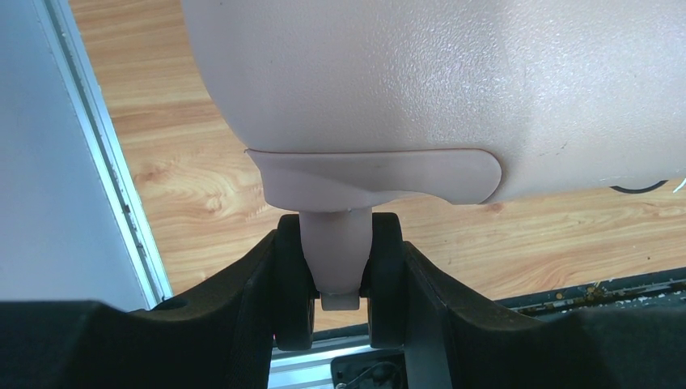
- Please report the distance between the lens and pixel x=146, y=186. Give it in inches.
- about 12.9 in
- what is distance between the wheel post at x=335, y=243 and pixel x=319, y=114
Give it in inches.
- about 1.7 in
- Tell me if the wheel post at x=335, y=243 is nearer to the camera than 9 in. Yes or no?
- yes
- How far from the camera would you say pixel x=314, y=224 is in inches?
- about 4.1 in
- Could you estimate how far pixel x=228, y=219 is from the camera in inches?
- about 13.5 in
